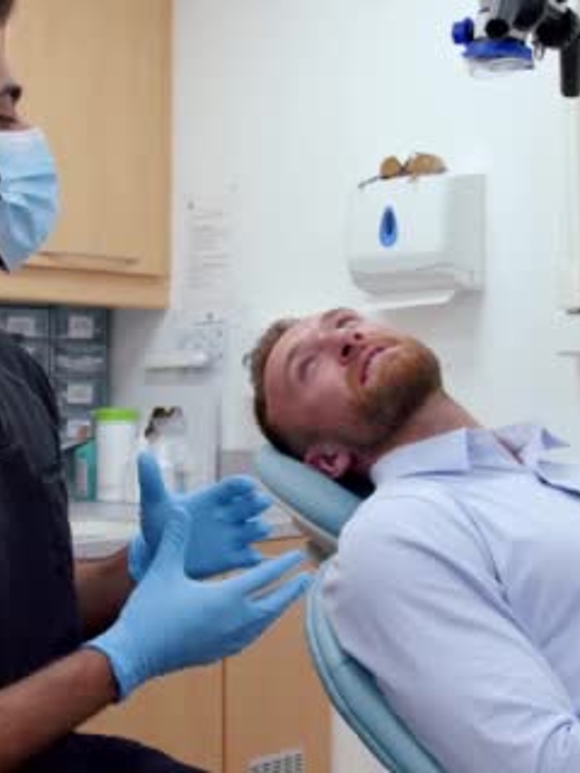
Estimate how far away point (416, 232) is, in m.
2.385
